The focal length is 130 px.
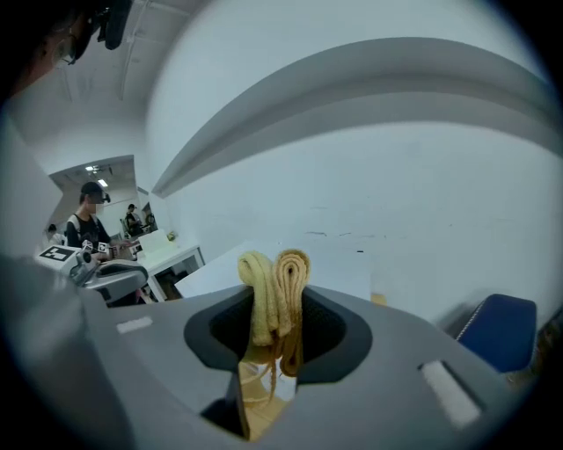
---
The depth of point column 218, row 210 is eighty-two centimetres.
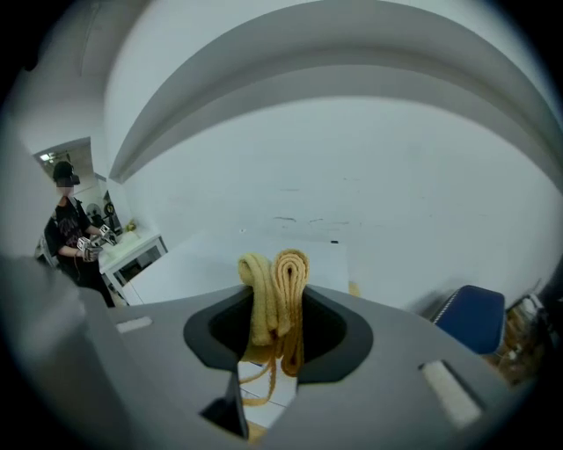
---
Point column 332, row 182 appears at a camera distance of thirty-four centimetres.
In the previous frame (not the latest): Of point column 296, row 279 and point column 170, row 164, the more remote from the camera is point column 170, row 164.
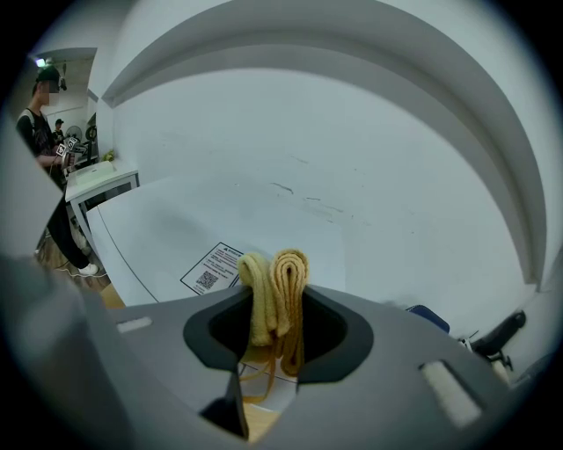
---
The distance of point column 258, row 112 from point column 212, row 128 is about twenty centimetres.
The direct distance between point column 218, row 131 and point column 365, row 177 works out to fifty-one centimetres.
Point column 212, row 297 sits seven centimetres from the camera.
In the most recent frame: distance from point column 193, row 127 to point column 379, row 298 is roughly one hundred eleven centimetres
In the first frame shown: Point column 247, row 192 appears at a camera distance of sixty-three centimetres.
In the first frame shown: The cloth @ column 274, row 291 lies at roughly nine centimetres from the camera.
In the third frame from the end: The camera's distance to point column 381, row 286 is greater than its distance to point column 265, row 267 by thirty centimetres.
